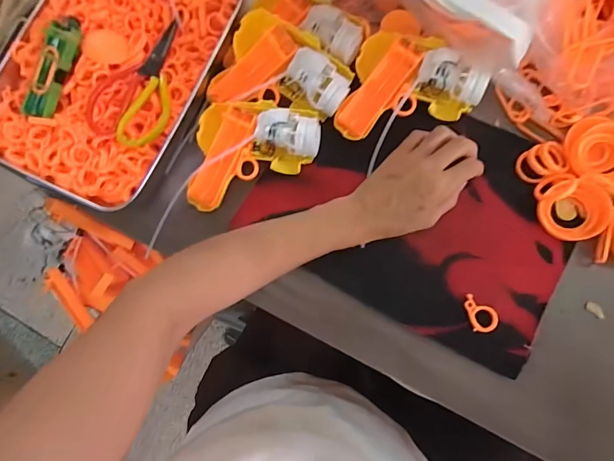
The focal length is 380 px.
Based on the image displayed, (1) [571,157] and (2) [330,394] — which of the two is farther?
(2) [330,394]

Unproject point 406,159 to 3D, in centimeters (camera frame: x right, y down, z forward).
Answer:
(9.6, -6.8, 37.3)

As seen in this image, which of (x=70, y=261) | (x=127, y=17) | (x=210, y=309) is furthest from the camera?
(x=70, y=261)

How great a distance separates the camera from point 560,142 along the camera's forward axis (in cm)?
39.5

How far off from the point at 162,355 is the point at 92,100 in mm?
324

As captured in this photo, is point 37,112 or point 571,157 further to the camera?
point 37,112

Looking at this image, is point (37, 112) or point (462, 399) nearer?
point (462, 399)

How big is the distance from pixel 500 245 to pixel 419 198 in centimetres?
10.8

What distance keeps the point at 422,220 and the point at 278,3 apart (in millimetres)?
293

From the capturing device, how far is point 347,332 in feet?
1.256

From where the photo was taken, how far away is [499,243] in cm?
39.3

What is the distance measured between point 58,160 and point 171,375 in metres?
0.345

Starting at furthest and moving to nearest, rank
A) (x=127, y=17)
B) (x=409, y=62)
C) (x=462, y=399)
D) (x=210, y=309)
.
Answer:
(x=127, y=17) → (x=409, y=62) → (x=462, y=399) → (x=210, y=309)

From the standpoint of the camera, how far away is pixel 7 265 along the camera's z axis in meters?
1.295

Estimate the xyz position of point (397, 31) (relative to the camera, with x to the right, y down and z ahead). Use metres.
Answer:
(0.098, -0.216, 0.422)

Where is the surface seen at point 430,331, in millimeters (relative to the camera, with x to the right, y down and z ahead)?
(121, 99, 376)

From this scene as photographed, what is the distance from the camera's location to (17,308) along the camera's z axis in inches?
49.11

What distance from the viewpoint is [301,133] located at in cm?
38.7

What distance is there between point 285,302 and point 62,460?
217 millimetres

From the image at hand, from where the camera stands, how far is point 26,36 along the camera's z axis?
45.1 centimetres

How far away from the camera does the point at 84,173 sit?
424 millimetres

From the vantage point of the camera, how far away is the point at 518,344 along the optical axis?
0.362m

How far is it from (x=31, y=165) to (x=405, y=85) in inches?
16.89
